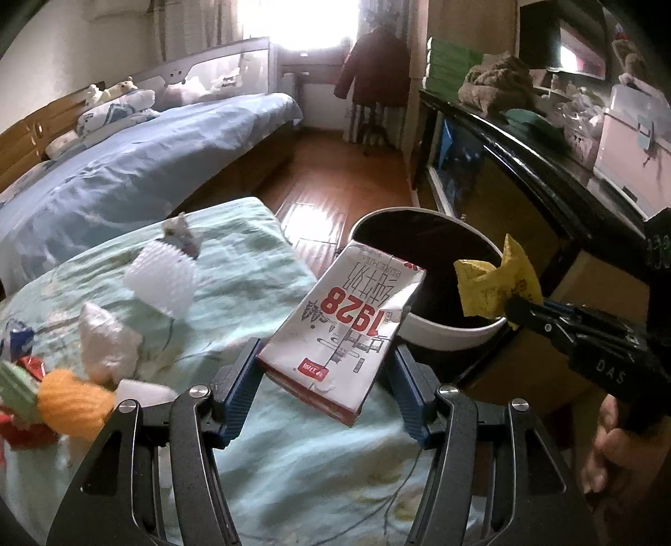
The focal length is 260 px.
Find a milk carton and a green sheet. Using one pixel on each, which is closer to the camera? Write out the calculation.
Milk carton: at (344, 328), depth ~ 10.9 cm
Green sheet: at (235, 286), depth ~ 26.0 cm
Compare the depths: 10.9 < 26.0
Answer: milk carton
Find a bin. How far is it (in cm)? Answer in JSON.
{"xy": [445, 332], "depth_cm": 19.0}
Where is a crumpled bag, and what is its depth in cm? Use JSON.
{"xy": [105, 340], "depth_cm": 15.2}
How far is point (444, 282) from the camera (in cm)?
35.7
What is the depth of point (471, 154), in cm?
61.5
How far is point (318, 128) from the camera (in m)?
2.33
